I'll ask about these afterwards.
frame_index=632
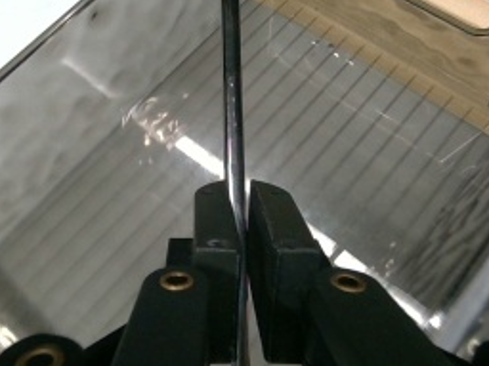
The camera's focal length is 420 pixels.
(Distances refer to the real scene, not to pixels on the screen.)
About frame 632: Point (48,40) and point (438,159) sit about eighteen centimetres from each other.
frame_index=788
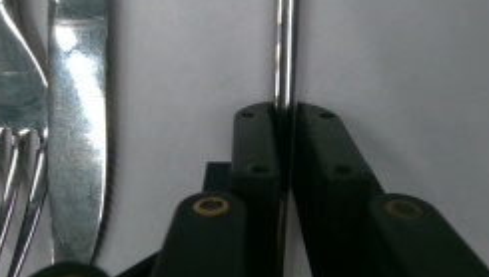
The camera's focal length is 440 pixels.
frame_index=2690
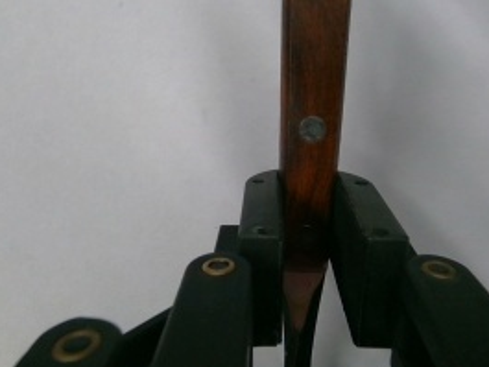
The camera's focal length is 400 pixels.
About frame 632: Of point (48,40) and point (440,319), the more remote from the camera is point (440,319).
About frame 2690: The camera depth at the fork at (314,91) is eight centimetres.
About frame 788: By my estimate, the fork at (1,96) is ten centimetres from the camera.
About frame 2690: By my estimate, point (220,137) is fourteen centimetres from the camera.
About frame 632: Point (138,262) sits nineteen centimetres from the camera.
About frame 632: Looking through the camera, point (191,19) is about twenty-one centimetres away.
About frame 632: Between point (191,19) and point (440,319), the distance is eighteen centimetres.
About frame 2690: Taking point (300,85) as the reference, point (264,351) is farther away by five centimetres.
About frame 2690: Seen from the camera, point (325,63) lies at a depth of eight centimetres.
